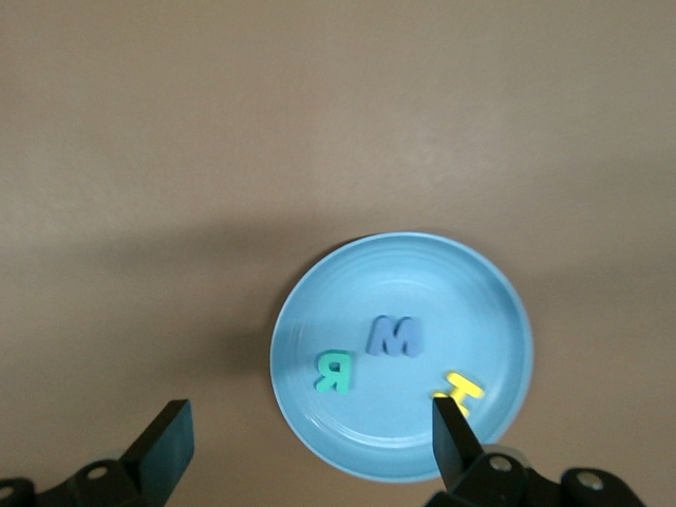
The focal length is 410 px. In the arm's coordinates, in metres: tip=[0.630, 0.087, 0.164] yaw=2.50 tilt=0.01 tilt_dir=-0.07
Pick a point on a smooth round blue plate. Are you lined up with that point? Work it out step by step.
Smooth round blue plate: at (496, 317)
Going straight down, the gripper lands at: (326, 308)
Error right in the image ~ 0.132 m
Error up in the image ~ -0.008 m
Image right, in the arm's axes = (cos(yaw), sin(yaw)) = (cos(2.50), sin(2.50)) = (-0.801, 0.598)
Image up, in the arm's axes = (-sin(yaw), cos(yaw)) = (-0.598, -0.801)
Move = error right * image right + error up * image up = 0.132 * (-0.801, 0.598) + (-0.008) * (-0.598, -0.801) = (-0.101, 0.085) m
Goal = tip + move = (0.630, 0.087) + (-0.101, 0.085) = (0.529, 0.172) m
Length of the move = sqrt((-0.101)**2 + 0.085**2) = 0.132 m
Lined up (within 0.02 m)? 0.132 >= 0.02, so no
